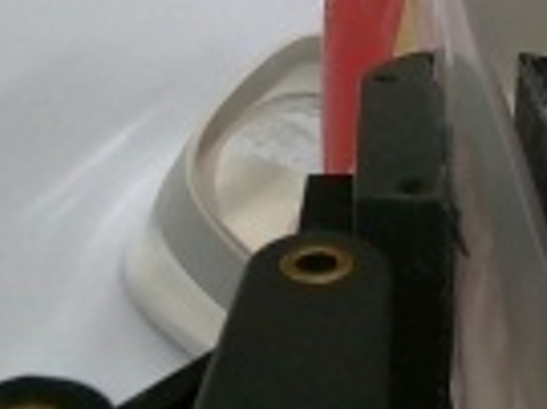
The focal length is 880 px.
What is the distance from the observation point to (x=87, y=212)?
0.318 meters

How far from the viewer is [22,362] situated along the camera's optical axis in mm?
298

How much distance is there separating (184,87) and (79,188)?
57 millimetres

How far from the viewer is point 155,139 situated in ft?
1.096

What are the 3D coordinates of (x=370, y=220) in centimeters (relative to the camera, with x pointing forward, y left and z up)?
(8.1, -0.9, -0.1)

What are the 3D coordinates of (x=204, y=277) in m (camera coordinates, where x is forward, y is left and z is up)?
(0.242, 0.017, -0.019)

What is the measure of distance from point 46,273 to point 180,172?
0.100 meters

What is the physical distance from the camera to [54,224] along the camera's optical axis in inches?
12.36

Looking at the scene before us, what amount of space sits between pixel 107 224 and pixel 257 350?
258mm

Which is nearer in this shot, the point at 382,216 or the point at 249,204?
the point at 382,216

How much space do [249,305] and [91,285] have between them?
247 mm

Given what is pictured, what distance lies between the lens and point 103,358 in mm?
304

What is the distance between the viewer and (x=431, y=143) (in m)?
0.088

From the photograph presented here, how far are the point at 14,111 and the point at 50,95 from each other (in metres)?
0.014

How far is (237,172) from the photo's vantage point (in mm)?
327

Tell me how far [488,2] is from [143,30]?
6.34 inches

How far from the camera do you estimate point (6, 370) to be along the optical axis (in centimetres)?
29.6

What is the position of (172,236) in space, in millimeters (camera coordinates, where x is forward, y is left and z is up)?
(244, 26, -8)

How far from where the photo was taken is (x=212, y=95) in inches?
13.64
